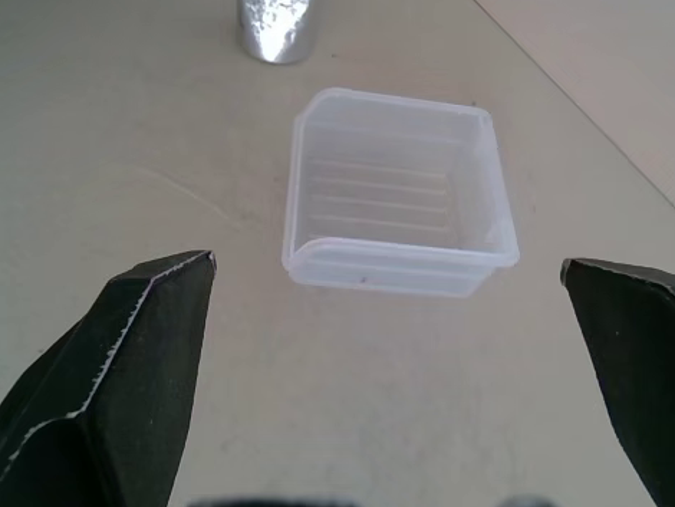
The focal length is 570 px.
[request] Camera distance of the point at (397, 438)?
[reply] 247mm
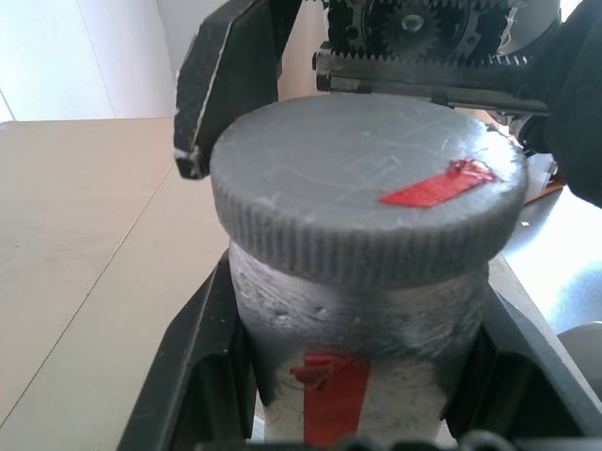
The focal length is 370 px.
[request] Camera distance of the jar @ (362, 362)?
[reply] 57mm
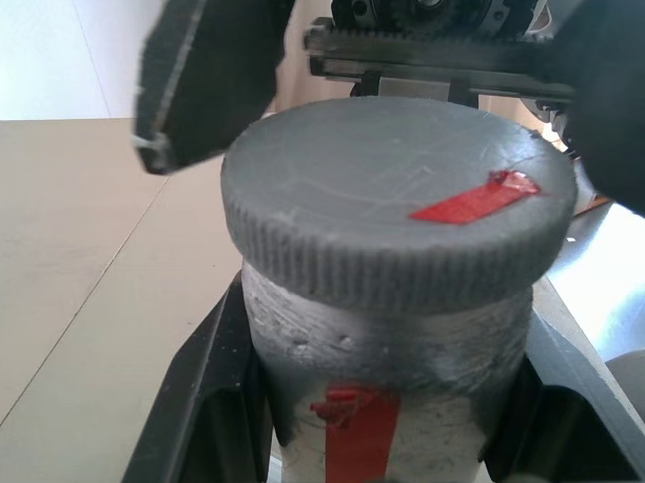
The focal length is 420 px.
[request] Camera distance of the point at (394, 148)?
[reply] 61mm
